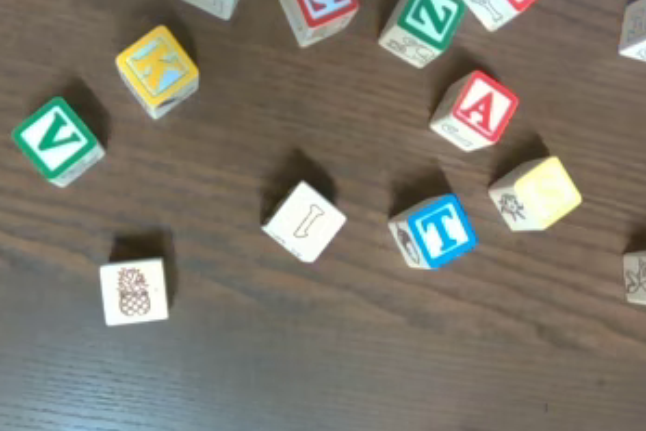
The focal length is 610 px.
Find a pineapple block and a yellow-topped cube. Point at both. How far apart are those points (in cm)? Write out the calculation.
Pineapple block: at (134, 294), depth ~ 29.4 cm
Yellow-topped cube: at (158, 71), depth ~ 29.3 cm
Gap across the image ~ 10.9 cm
Depth gap = 29.4 - 29.3 = 0.1 cm
Straight-line distance = sqrt(gap across the image**2 + depth gap**2) = sqrt(10.9**2 + 0.1**2) = 10.9 cm
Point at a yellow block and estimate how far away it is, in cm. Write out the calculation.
Location: (546, 192)
Edges: (532, 169), (563, 216)
Size in pixels = sqrt((563 - 532)**2 + (216 - 169)**2) = 56 px
True size ~ 3.0 cm
Depth = focal length * true size / size in pixels = 610 * 3.0 / 56 = 32.7 cm
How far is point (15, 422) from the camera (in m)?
0.318
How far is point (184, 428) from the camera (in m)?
0.330
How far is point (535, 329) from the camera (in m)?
0.355
